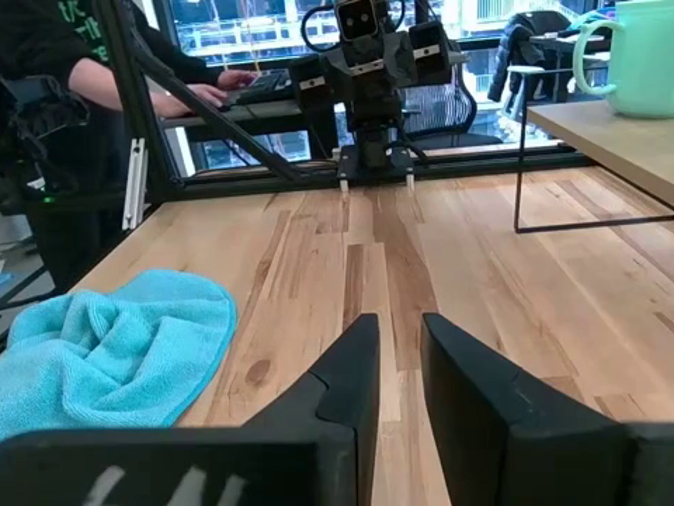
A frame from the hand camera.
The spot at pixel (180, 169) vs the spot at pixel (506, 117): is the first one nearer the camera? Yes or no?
yes
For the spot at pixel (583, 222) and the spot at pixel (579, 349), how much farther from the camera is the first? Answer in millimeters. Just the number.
199
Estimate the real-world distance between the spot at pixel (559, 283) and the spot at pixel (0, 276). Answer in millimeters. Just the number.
3234
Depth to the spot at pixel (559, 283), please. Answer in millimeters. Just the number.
435
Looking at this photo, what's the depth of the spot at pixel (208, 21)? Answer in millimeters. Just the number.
3611
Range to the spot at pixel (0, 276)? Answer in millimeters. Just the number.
2787
